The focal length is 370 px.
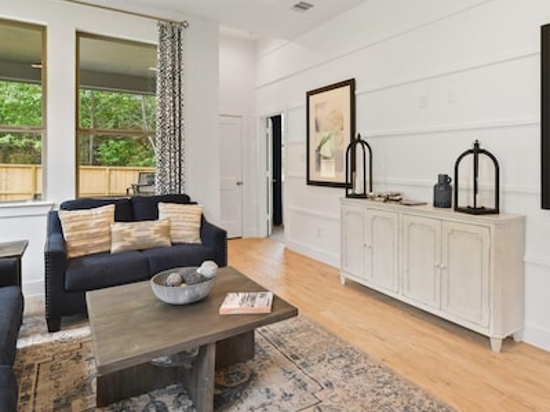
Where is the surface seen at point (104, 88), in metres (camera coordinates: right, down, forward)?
(-1.88, -1.32, 4.18)

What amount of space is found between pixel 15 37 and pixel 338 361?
4.19m

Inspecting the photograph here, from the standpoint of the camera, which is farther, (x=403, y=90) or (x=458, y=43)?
(x=403, y=90)

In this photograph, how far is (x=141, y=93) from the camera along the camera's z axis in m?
4.38

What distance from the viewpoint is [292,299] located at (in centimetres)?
356

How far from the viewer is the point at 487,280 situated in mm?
2481

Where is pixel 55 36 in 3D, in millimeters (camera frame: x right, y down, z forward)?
(-2183, -1720, 3774)

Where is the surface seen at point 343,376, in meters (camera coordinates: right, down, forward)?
(0.42, 1.00, 2.27)

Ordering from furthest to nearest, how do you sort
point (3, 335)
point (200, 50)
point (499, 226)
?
point (200, 50)
point (499, 226)
point (3, 335)

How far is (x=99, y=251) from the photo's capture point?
3.37 meters

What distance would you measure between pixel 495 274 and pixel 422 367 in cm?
78

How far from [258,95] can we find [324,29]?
195 centimetres

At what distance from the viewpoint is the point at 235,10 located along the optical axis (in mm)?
4081

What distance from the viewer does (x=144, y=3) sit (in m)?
4.05

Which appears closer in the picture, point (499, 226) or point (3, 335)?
point (3, 335)

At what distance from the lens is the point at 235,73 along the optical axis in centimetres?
605

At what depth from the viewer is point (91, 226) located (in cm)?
336

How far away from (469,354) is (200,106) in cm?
368

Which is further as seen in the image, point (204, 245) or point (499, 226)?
point (204, 245)

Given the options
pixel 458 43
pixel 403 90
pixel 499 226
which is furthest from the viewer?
pixel 403 90

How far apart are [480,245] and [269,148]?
169 inches

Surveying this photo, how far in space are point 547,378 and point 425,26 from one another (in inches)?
112

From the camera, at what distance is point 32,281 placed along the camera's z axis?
152 inches
